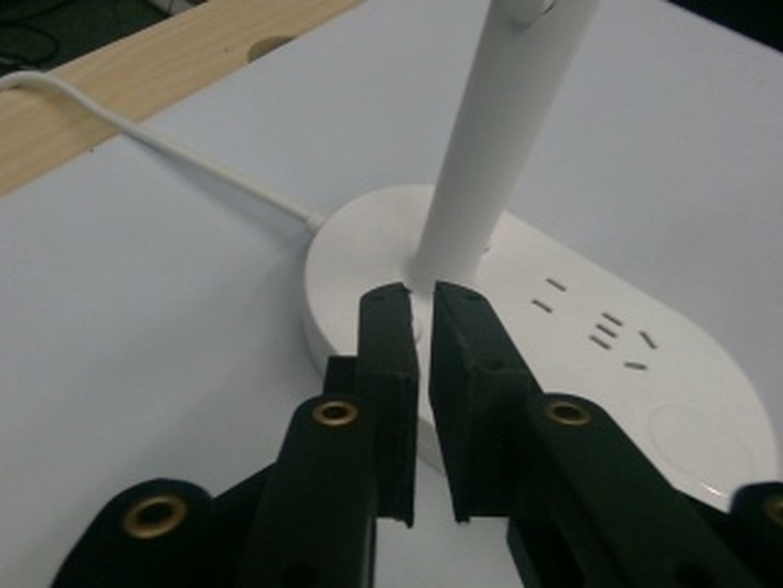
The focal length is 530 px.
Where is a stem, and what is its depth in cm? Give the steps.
Position in the image: (488, 135)
Endpoints: (459, 117), (530, 150)
Span in pixels = sqrt((530 - 459)**2 + (150 - 117)**2) = 78 px
Actual span ~ 2.0 cm
Distance from the camera = focal length * actual span / span in pixels = 530 * 2.0 / 78 = 13.6 cm
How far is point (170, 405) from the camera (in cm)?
19.5
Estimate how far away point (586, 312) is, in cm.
19.9
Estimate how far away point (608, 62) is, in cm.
34.7
